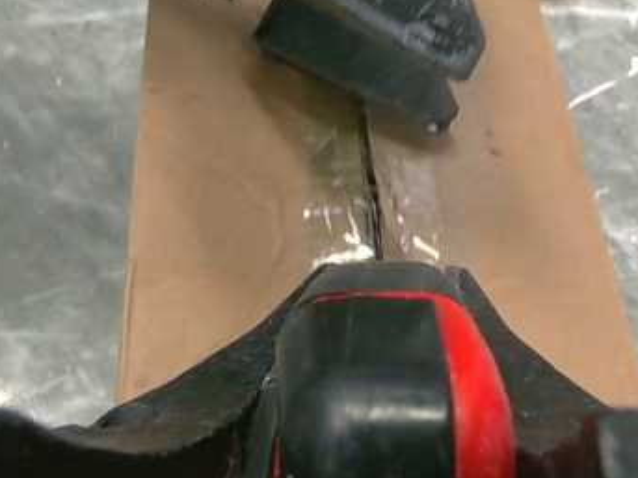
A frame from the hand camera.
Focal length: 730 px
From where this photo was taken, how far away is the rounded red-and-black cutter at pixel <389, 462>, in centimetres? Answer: About 6.1cm.
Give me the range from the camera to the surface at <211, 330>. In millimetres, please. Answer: Maybe 236mm.
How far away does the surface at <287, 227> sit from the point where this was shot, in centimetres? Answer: That's 25.3cm.
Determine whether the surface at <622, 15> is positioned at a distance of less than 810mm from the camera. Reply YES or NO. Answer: YES
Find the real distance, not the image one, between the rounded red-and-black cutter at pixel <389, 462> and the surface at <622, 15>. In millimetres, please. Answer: Looks like 447mm.
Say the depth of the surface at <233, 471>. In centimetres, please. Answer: Approximately 7.0cm.
